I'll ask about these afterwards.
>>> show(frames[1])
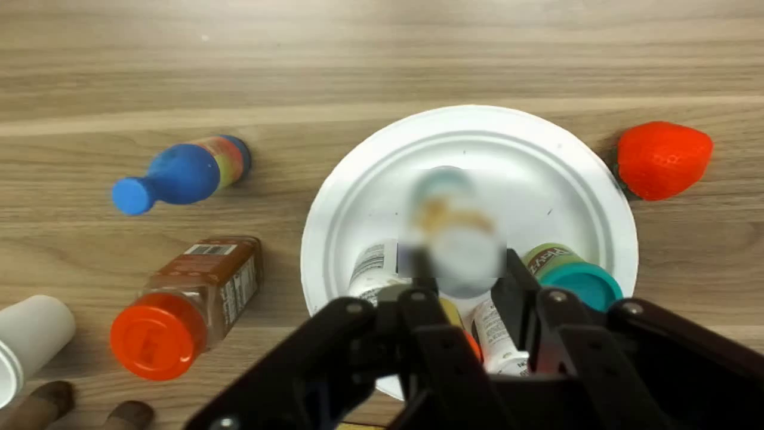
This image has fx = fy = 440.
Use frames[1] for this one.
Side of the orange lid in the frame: left.
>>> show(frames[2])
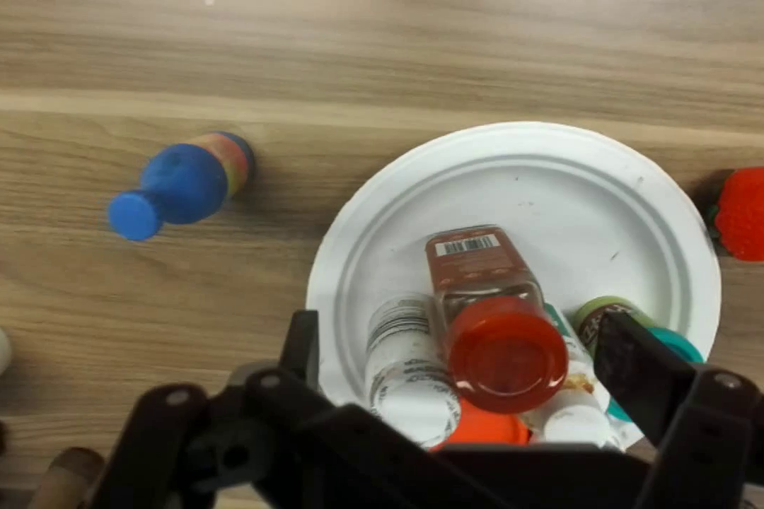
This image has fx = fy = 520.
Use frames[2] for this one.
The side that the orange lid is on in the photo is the right.
